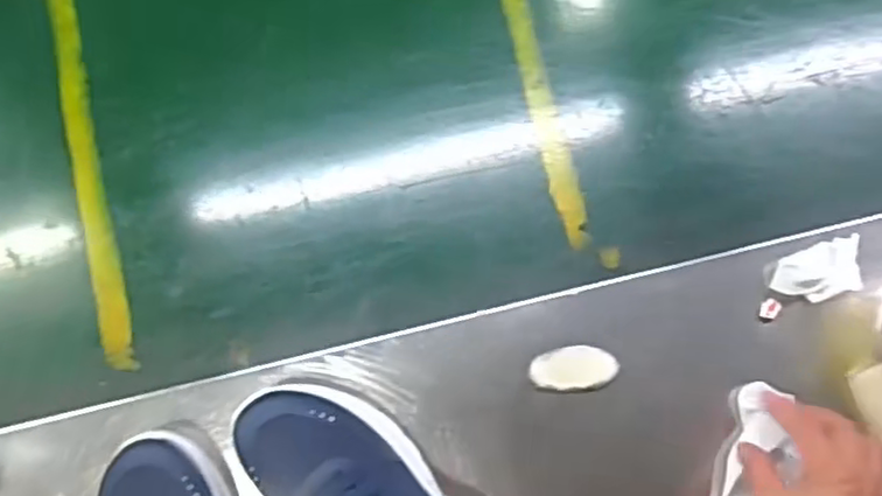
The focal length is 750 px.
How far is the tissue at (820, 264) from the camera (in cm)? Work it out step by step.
Endpoints: (767, 286), (858, 262)
Real span ≈ 6.6 cm
Span in the image = sqrt((858 - 767)^2 + (286 - 262)^2) = 94 px
Depth = focal length * real span / span in the image = 750 * 6.6 / 94 = 52.7 cm
